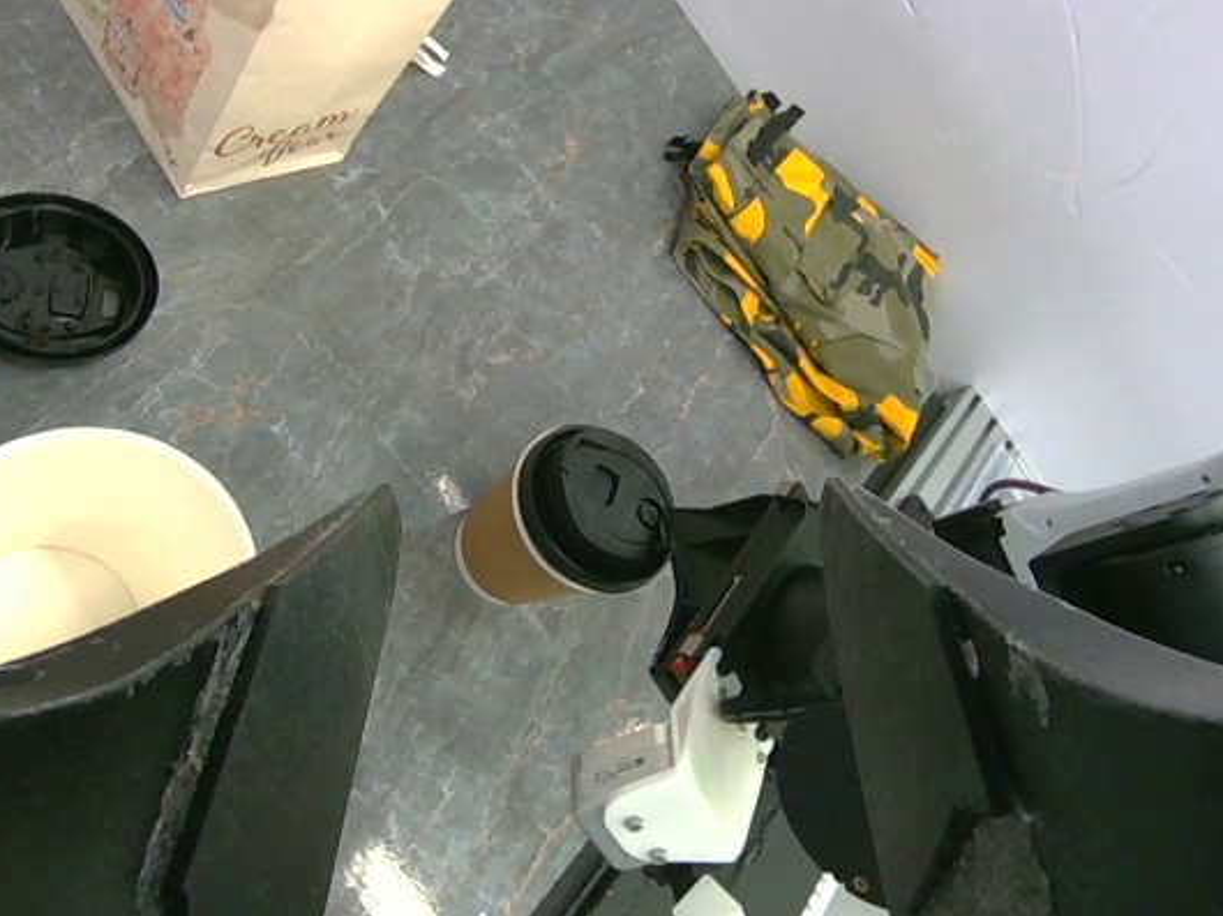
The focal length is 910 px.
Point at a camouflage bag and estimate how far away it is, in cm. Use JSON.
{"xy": [804, 268], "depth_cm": 77.7}
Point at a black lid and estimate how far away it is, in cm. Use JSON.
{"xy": [44, 280], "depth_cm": 43.8}
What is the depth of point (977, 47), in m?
0.806
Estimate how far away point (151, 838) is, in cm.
7.1
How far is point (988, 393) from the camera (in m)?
0.947
